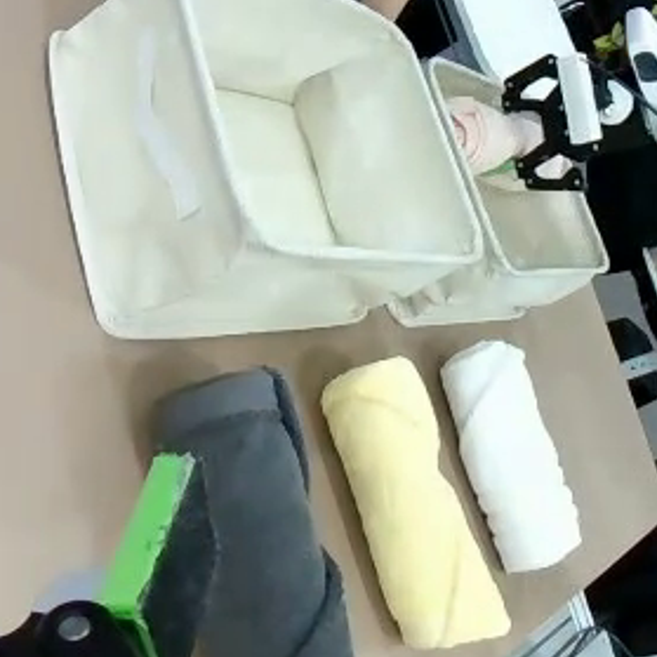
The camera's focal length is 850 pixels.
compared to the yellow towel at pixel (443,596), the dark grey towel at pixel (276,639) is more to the left in this shot.
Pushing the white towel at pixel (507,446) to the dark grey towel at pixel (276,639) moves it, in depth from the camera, closer
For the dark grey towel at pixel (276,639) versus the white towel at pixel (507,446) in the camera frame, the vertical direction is down.
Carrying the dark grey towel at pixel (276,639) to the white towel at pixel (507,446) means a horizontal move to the right in the frame.
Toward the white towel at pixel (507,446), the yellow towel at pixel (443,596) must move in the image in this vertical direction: up.
